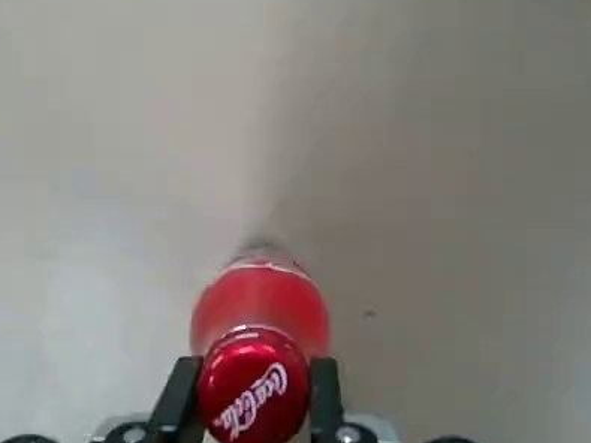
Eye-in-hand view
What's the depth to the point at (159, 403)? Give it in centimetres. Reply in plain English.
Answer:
The point at (159, 403) is at a depth of 12.7 cm.
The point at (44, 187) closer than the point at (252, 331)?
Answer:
No
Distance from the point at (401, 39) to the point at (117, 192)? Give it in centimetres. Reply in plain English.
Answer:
As the crow flies, the point at (117, 192) to the point at (401, 39) is 18.0 cm.
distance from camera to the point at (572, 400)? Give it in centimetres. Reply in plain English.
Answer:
The distance between the lens and the point at (572, 400) is 33.0 cm.
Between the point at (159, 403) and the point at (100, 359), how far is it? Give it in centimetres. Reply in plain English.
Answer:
As the crow flies, the point at (100, 359) to the point at (159, 403) is 21.6 cm.
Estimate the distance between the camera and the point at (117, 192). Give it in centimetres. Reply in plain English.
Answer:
Looking through the camera, the point at (117, 192) is about 32.1 cm away.
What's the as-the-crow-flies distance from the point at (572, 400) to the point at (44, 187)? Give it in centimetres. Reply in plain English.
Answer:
The straight-line distance between the point at (572, 400) and the point at (44, 187) is 31.9 cm.
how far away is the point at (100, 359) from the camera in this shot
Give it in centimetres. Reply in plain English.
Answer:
In camera coordinates, the point at (100, 359) has a depth of 32.4 cm.
